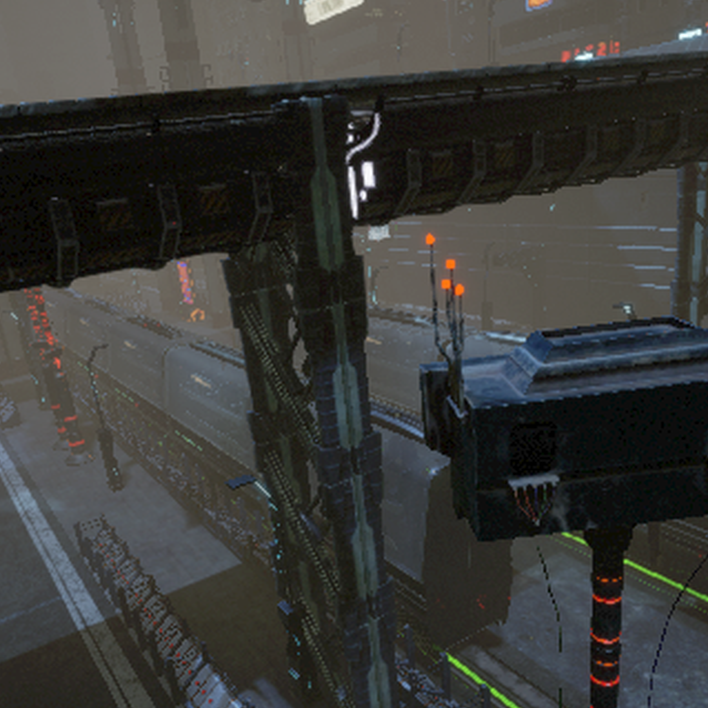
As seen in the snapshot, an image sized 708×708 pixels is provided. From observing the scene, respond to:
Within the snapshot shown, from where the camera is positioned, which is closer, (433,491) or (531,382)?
(531,382)

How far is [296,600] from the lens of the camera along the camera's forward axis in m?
14.7

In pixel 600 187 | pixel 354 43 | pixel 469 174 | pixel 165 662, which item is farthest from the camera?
pixel 354 43

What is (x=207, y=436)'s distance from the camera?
91.4 ft

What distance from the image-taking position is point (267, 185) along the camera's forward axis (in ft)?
32.2

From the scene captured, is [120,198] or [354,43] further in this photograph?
[354,43]

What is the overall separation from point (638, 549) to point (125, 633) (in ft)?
45.8

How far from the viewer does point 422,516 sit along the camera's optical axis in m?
15.3

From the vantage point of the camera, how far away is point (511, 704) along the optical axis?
15.7 m

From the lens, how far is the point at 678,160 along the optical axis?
633 inches

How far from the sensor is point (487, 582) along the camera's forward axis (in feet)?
54.9

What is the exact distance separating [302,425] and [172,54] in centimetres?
4284

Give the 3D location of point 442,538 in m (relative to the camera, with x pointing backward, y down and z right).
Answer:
(-15.62, 4.16, 1.94)

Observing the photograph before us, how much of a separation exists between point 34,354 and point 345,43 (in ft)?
161

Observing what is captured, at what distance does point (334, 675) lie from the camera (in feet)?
46.1

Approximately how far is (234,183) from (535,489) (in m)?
5.97

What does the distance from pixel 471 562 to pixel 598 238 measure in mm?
27190

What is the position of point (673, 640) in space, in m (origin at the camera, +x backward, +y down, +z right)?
(-17.68, 7.23, 7.95)

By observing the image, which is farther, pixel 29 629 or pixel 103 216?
pixel 29 629

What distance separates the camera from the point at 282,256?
38.2ft

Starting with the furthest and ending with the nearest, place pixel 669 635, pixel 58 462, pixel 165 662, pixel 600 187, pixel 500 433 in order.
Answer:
1. pixel 600 187
2. pixel 58 462
3. pixel 669 635
4. pixel 165 662
5. pixel 500 433

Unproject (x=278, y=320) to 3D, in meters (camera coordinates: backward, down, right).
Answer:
(-13.74, -0.58, -1.49)

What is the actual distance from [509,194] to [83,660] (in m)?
14.9
